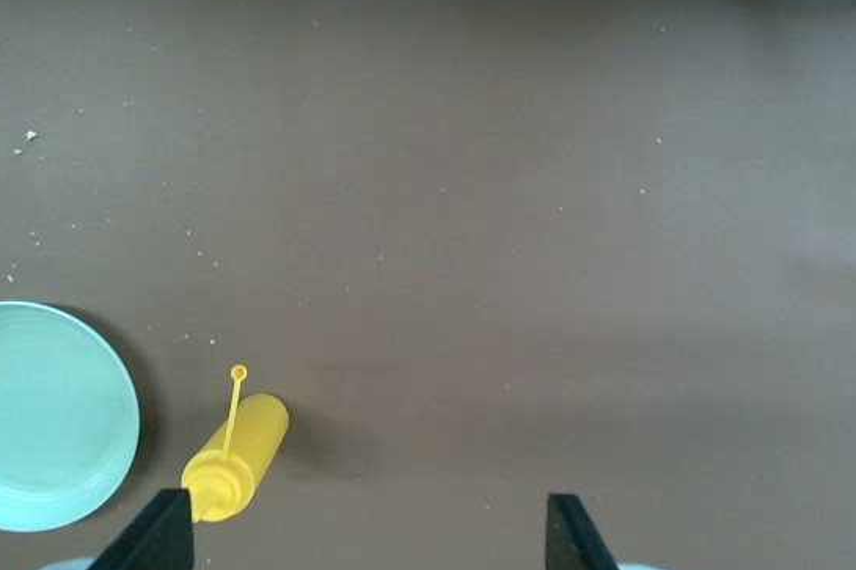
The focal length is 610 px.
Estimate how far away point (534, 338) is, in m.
0.535
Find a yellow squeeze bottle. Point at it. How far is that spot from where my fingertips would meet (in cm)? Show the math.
Where the fingertips would meet: at (375, 506), depth: about 16.4 cm
Yellow squeeze bottle: at (220, 478), depth: about 39.7 cm
Ahead = object depth - fingertip depth = 39.7 - 16.4 = 23.3 cm
Right of the fingertips: about -11.7 cm
Down from the fingertips: about 6.7 cm
Distance = sqrt(ahead^2 + right^2 + down^2) = sqrt(23.3^2 + (-11.7)^2 + 6.7^2) = 26.9 cm
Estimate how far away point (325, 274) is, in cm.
52.4
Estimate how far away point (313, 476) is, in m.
0.542
